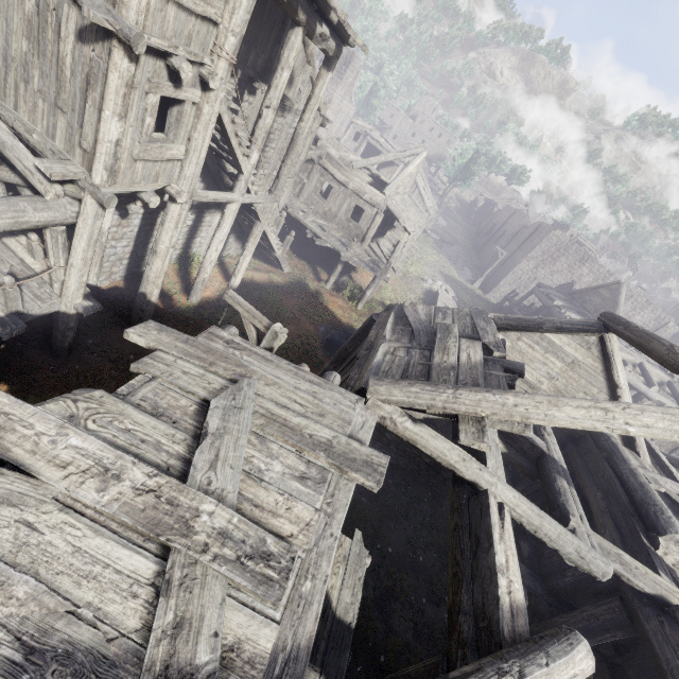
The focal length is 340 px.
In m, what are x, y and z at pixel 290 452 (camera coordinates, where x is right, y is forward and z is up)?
(-0.57, 3.94, -1.31)

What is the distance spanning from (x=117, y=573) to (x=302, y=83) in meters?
16.2

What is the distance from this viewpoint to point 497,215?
194ft

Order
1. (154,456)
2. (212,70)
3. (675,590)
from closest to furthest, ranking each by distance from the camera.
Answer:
(154,456) → (675,590) → (212,70)

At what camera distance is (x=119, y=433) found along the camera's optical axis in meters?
3.33

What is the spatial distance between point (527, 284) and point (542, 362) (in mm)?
31551

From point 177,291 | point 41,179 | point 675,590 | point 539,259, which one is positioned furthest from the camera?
point 539,259

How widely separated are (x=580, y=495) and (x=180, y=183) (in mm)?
12806

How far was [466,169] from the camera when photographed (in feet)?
212

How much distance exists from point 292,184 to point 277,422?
54.4 ft

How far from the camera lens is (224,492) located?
3195 millimetres

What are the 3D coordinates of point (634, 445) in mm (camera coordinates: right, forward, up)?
(8132, 9344, -2905)

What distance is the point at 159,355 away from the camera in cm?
445

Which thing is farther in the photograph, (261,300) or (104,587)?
(261,300)

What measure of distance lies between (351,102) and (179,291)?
39.6 metres

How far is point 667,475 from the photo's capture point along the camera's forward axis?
9211 millimetres

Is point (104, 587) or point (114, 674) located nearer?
point (114, 674)

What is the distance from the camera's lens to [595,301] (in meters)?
25.9

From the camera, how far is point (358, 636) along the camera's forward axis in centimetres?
798

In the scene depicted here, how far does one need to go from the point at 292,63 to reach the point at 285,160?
3386 millimetres

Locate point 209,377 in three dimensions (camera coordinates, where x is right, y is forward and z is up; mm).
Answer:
(-1687, 4406, -489)

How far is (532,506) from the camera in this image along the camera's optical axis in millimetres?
5473

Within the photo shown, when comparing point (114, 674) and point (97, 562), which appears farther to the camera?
point (97, 562)
